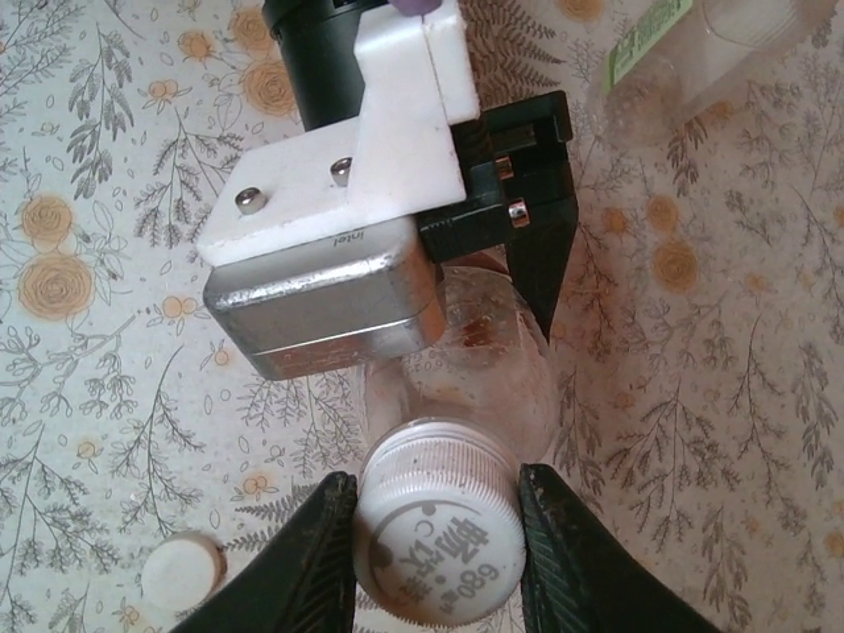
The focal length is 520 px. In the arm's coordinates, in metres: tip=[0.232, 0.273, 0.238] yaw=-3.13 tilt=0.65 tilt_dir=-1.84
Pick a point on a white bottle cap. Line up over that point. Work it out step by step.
White bottle cap: at (439, 536)
Where the gripper would land: (434, 493)
Gap right in the image ~ -0.001 m
Gap up in the image ~ -0.005 m
Image right, in the arm's axes = (cos(yaw), sin(yaw)) = (cos(-3.13), sin(-3.13)) = (-1.000, -0.012)
Image up, in the arm's axes = (-sin(yaw), cos(yaw)) = (0.012, -1.000)
Move = gap right * image right + gap up * image up = -0.001 * (-1.000, -0.012) + (-0.005) * (0.012, -1.000) = (0.001, 0.005) m
New position = tip + move = (0.232, 0.273) + (0.001, 0.005) = (0.233, 0.278) m
Distance to move = sqrt(0.001**2 + 0.005**2) = 0.005 m
Lined up before the move (within 0.02 m)? 0.005 < 0.02, so yes
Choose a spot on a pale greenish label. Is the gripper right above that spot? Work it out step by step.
Pale greenish label: at (646, 40)
Where the gripper would land: (434, 493)
Gap right in the image ~ 0.160 m
Gap up in the image ~ 0.221 m
Image right, in the arm's axes = (cos(yaw), sin(yaw)) = (cos(-3.13), sin(-3.13)) = (-1.000, -0.012)
Image up, in the arm's axes = (-sin(yaw), cos(yaw)) = (0.012, -1.000)
Move = gap right * image right + gap up * image up = 0.160 * (-1.000, -0.012) + 0.221 * (0.012, -1.000) = (-0.157, -0.223) m
New position = tip + move = (0.232, 0.273) + (-0.157, -0.223) = (0.075, 0.050) m
Distance to move = sqrt((-0.157)**2 + (-0.223)**2) = 0.273 m
Lined up (within 0.02 m)? 0.273 >= 0.02, so no
